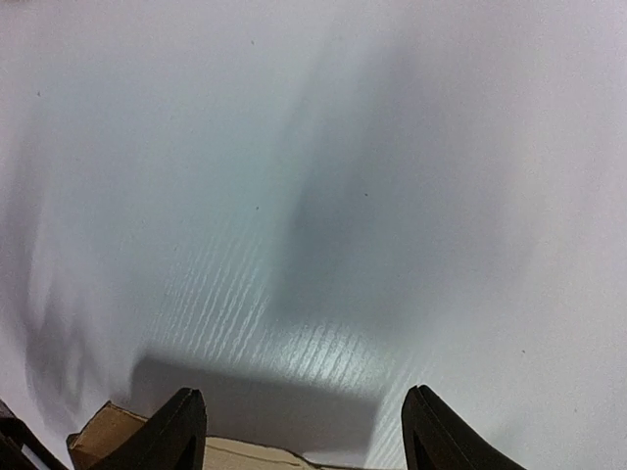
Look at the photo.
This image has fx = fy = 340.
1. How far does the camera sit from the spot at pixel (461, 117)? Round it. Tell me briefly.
Around 15 cm.
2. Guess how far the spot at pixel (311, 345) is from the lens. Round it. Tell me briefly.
The camera is 17 cm from the spot at pixel (311, 345).
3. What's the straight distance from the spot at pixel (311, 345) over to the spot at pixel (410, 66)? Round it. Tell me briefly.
16 cm
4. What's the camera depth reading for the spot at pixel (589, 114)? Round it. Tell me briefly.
Estimated at 14 cm.
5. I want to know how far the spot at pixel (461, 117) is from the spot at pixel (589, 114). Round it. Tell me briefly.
approx 8 cm
